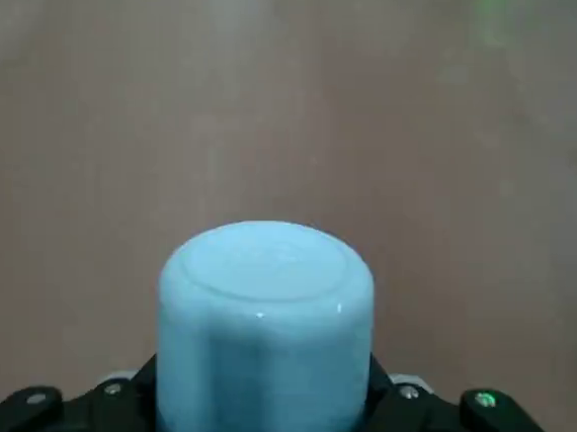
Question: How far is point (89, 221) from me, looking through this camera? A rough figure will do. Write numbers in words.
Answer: forty-two centimetres

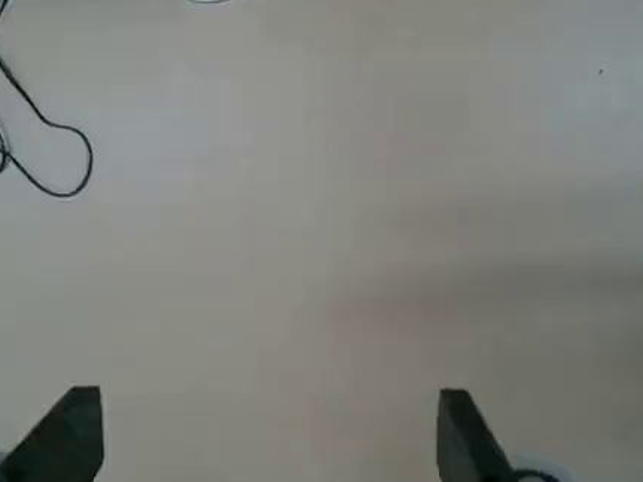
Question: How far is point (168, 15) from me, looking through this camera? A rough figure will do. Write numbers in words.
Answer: sixty centimetres

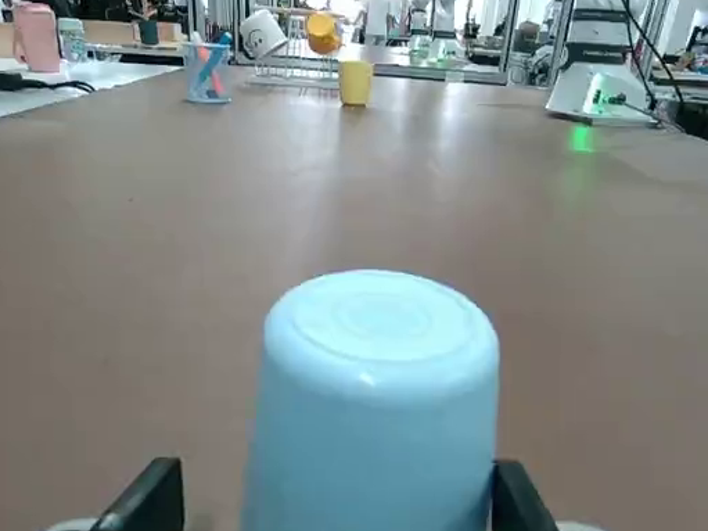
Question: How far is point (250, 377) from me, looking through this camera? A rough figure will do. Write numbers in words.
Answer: twenty-four centimetres

